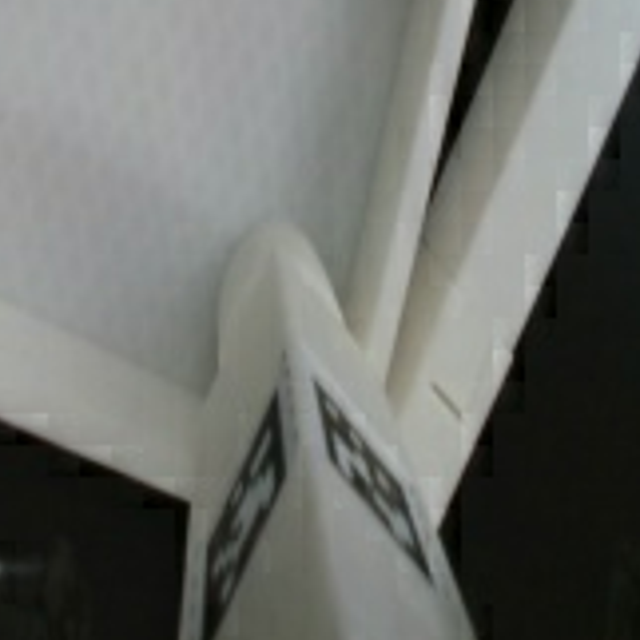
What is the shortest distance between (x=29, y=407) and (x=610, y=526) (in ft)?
0.598

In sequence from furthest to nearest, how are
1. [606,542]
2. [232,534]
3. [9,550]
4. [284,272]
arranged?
1. [606,542]
2. [9,550]
3. [284,272]
4. [232,534]

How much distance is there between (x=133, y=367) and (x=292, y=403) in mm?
92

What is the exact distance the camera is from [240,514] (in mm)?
97

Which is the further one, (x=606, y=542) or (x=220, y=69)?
(x=606, y=542)

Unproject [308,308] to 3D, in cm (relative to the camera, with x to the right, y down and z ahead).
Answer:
(-0.2, -0.1, 12.5)

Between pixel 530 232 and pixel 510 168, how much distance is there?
1.1 cm

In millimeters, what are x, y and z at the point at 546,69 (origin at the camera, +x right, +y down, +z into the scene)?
(55, -34, 154)

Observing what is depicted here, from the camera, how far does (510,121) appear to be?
0.522ft

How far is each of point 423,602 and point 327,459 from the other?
16 mm

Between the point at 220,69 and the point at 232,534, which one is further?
the point at 220,69

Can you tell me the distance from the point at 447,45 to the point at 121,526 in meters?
0.120

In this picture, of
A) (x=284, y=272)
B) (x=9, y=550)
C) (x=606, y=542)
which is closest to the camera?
(x=284, y=272)

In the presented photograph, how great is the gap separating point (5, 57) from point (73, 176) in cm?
2.3

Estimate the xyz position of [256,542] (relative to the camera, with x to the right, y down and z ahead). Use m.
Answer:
(-0.009, 0.017, 0.087)

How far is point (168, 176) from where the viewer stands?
0.168m

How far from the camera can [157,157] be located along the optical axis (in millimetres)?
166

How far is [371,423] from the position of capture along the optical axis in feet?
0.373

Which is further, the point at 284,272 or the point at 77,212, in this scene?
the point at 77,212

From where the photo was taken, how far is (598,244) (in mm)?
197

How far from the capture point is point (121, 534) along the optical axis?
7.38 inches

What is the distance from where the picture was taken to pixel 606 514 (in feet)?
0.707

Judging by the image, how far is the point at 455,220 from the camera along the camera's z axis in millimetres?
166
